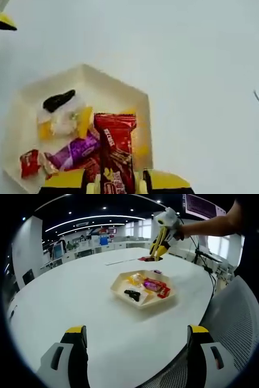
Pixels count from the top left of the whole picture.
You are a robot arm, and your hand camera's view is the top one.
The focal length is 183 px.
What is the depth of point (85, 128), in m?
0.230
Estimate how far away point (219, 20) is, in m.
0.466
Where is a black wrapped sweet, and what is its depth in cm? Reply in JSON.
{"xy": [59, 101], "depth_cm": 25.3}
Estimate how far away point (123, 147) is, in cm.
14.3
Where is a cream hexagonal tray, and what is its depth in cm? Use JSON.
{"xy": [17, 130], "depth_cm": 23.2}
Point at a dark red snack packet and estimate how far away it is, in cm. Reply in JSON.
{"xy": [115, 191], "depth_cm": 11.5}
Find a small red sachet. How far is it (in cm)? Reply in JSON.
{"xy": [28, 162], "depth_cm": 19.7}
